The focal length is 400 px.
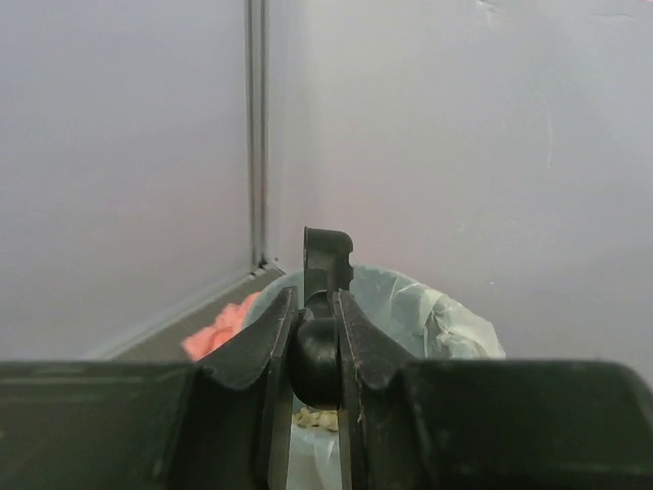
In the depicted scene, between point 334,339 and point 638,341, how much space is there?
1.721 ft

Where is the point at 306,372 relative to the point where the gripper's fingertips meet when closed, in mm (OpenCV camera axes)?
(-2, 14, -46)

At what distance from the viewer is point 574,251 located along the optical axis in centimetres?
47.6

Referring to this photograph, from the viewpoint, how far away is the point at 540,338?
551 mm

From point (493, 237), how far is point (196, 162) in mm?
494

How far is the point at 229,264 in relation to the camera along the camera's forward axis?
0.887 m

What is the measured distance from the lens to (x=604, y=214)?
0.440 metres

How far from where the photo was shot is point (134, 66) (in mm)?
543

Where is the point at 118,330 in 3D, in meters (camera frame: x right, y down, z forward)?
(-0.368, 0.147, 0.724)

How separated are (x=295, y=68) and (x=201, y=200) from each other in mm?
287

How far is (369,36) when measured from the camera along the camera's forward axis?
54.7 cm

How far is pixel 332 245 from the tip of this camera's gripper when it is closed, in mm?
68

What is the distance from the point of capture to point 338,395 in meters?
0.100

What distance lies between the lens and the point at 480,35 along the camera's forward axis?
0.456m

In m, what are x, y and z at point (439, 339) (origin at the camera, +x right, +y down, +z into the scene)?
(0.128, 0.097, 0.435)

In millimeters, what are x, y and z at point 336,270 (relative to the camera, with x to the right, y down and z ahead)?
(8, 11, 208)

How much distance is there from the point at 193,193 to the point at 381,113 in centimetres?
36.0

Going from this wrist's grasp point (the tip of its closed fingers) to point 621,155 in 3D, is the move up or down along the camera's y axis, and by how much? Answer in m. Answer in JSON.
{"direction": "up", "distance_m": 0.115}

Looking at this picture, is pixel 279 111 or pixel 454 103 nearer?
pixel 454 103

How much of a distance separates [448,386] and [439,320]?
1.422 feet

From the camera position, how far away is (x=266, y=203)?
0.853 metres

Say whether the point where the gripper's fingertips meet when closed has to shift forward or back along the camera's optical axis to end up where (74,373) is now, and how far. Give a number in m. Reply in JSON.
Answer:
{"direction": "back", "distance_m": 0.116}

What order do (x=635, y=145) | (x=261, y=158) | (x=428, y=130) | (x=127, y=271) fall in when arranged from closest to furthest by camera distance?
1. (x=635, y=145)
2. (x=428, y=130)
3. (x=127, y=271)
4. (x=261, y=158)

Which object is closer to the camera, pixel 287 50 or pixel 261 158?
pixel 287 50

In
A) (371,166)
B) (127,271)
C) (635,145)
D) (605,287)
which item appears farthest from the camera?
(127,271)

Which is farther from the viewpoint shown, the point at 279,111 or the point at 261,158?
the point at 261,158

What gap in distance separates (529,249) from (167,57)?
564 millimetres
